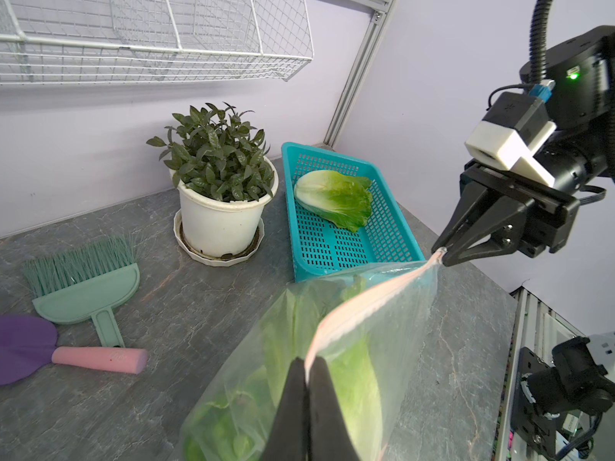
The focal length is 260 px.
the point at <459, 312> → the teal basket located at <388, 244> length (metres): 0.221
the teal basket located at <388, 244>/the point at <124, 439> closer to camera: point at <124, 439>
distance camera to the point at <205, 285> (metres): 0.429
